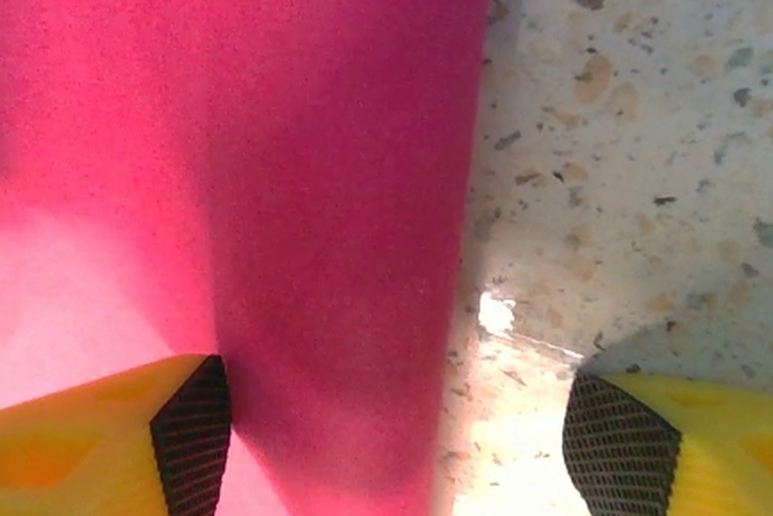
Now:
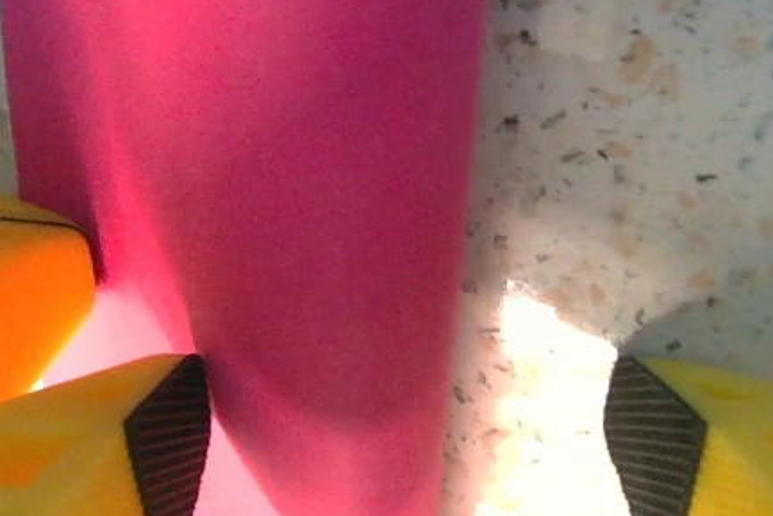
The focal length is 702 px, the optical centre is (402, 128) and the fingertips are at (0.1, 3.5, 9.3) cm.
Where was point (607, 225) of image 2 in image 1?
[564, 248]
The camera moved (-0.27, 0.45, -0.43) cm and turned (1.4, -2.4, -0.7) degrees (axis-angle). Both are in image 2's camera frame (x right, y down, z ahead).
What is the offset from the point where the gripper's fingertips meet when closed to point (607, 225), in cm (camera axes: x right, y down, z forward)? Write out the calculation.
Same point in image 1: (564, 248)
Lens distortion: small
Without the rotation = (564, 248) rotated by (-1.4, 2.4, 0.7) degrees = (594, 269)
Disparity in y = 269 − 225 = 44 px
Pixels from centre = 269 − 128 = 141 px
Depth = (focal length × move down − pixels from centre × move ahead) / disparity = (702 × 0.45 − 141 × (-0.43)) / 44 = (315.9 − (-60.63)) / 44 = 376.53 / 44 = 8.6 cm
Right of the camera = (x − centre x) × depth / focal length = (607 − 402) × 8.6 / 702 = 2.5 cm
Down from the camera = (y − centre y) × depth / focal length = (225 − 128) × 8.6 / 702 = 1.2 cm
From the fingertips = (right, down, depth) − fingertips = (2.5, 1.2, 8.6) − (0.1, 3.5, 9.3) = (2.4, -2.3, -0.7) cm
Is that point where the fingertips would close? no
